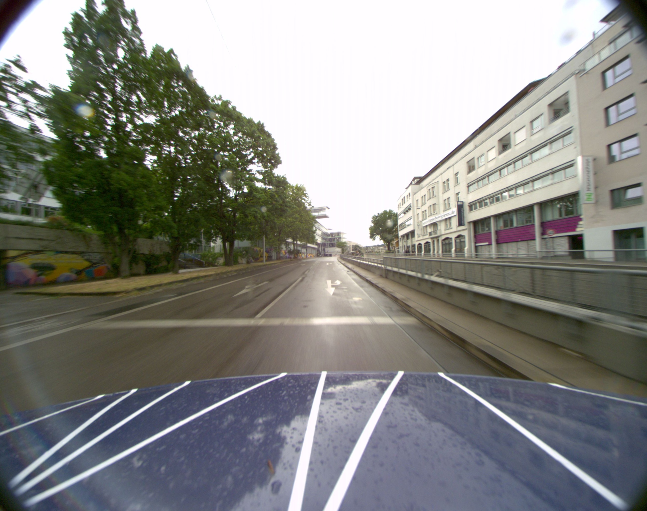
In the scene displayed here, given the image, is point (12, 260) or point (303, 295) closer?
point (303, 295)

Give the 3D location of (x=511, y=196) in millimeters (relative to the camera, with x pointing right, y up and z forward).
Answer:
(22753, 7532, 27741)

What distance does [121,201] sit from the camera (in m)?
13.2

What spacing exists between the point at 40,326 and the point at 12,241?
47.6ft

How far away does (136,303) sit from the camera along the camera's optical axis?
28.2 feet

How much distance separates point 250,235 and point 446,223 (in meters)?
35.4

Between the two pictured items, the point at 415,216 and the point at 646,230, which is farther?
the point at 415,216

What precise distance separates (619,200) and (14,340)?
108 feet

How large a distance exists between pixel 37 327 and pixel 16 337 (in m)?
0.79

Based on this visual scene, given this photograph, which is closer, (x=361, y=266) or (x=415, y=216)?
(x=361, y=266)

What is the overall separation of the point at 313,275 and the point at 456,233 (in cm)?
3262

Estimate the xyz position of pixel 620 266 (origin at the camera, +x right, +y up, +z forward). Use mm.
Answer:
(11457, -327, 8794)

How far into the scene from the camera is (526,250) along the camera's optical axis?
88.4 feet

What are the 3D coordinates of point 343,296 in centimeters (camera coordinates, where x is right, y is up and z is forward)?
(72, -150, 895)

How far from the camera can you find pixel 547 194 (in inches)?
911

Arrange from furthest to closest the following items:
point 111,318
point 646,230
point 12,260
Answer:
point 646,230
point 12,260
point 111,318

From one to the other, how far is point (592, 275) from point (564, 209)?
61.6ft

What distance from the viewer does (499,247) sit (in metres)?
30.9

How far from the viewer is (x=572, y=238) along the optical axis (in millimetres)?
24238

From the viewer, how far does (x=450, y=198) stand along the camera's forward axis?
4118 cm

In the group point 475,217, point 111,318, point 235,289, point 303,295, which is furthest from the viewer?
point 475,217

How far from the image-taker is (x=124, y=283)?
1341 centimetres

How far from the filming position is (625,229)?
17.3 metres
